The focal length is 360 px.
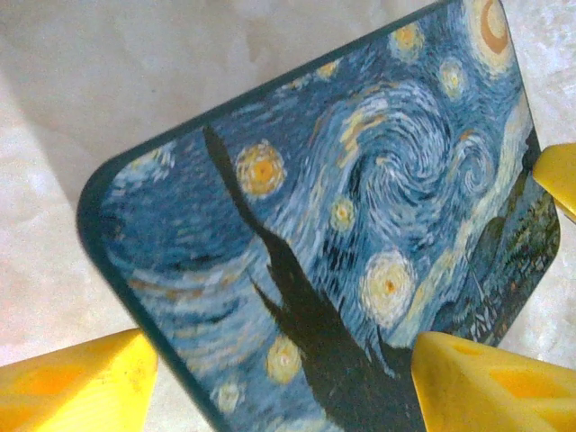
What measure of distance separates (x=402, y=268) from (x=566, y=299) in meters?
0.352

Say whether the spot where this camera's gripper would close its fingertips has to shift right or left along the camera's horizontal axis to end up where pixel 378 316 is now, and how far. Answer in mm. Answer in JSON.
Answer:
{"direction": "right", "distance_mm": 28}

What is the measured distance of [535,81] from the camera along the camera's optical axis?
0.316m

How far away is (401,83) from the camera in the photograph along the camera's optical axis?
110 millimetres

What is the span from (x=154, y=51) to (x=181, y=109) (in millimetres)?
25

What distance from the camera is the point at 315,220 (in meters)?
0.094

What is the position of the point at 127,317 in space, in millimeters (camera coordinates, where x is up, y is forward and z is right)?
(-39, 139, -61)

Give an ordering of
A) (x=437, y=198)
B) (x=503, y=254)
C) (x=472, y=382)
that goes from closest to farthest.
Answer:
(x=472, y=382)
(x=437, y=198)
(x=503, y=254)

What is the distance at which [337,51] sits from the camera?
99 millimetres

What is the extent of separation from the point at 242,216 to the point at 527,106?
144mm

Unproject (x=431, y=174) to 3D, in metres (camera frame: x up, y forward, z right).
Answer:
(0.015, 0.118, 0.050)

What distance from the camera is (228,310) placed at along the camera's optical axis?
8.1cm

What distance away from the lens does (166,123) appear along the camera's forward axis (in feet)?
0.482

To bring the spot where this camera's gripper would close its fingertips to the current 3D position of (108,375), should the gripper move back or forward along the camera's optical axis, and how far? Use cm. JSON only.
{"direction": "back", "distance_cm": 2.4}

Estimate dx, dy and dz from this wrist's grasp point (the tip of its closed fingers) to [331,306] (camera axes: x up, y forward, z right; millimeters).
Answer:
(10, 3, 13)

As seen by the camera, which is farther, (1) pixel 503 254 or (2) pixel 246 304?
(1) pixel 503 254

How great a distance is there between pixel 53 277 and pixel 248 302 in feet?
0.282

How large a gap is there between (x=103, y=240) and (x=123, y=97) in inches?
3.62

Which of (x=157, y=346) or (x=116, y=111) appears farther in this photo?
(x=116, y=111)

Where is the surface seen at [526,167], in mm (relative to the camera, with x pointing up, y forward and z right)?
(22, 152, 106)

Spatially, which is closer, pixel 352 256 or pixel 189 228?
pixel 189 228

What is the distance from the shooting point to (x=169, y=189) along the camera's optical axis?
0.074 meters

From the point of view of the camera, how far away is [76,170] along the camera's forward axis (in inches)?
5.12

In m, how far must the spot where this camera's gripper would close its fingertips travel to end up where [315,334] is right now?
0.009

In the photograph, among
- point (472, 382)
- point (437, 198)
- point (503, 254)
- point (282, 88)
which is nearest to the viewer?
point (472, 382)

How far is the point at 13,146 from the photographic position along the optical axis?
120 mm
